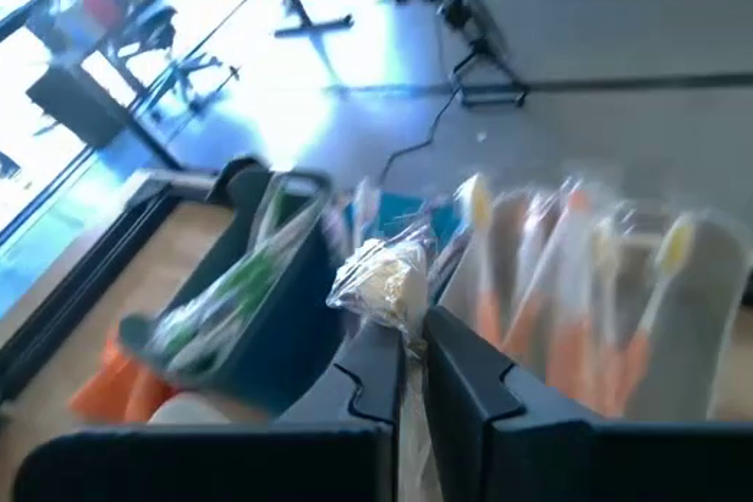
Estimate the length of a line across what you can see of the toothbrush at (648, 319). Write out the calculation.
Actual span ~ 9.9 cm
Opposite edges: (619, 400), (688, 214)
Apparent span = sqrt((688 - 619)**2 + (400 - 214)**2) = 198 px
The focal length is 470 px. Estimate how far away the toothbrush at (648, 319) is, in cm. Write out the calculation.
Distance = focal length * actual span / apparent span = 470 * 9.9 / 198 = 23.5 cm
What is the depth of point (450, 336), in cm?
8.5
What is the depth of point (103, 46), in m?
1.97
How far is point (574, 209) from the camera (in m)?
0.24
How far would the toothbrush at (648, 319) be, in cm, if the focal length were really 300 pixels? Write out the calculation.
Distance = focal length * actual span / apparent span = 300 * 9.9 / 198 = 15.0 cm
